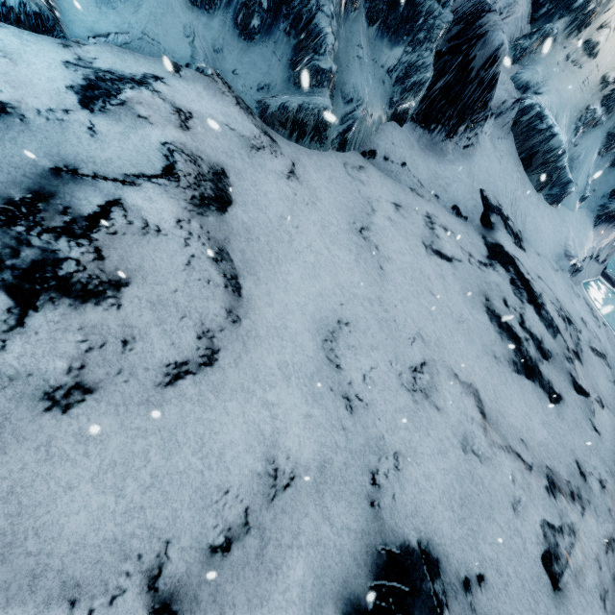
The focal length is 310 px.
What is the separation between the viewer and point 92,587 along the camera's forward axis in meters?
2.03

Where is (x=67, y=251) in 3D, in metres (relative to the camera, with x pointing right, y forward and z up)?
(-2.16, 2.77, 0.51)

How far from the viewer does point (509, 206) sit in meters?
11.5

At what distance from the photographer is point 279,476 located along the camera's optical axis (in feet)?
10.2

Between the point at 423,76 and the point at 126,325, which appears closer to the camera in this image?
the point at 126,325

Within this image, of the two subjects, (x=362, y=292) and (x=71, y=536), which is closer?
(x=71, y=536)

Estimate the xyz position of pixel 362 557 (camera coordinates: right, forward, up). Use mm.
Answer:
(565, 3145, -2560)

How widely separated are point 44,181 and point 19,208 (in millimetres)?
454

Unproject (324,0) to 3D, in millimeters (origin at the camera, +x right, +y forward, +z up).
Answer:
(325, 5945, 5936)

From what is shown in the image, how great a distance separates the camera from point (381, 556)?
10.6ft

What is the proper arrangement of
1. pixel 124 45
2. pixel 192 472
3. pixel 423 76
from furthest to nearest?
pixel 423 76 > pixel 124 45 > pixel 192 472

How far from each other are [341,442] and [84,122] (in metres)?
4.86

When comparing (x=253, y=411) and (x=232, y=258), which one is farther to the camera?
(x=232, y=258)

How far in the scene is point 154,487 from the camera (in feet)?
8.13

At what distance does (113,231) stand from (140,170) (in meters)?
1.01

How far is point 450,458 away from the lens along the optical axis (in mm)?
4352

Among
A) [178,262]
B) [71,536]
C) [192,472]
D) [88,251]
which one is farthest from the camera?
[178,262]

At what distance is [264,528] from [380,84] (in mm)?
9073

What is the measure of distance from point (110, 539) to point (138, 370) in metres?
1.23

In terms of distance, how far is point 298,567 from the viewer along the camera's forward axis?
2871 mm

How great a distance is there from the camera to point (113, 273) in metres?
2.91

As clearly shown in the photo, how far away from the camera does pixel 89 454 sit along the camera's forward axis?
232 centimetres

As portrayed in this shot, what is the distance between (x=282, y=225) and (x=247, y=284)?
1.46m
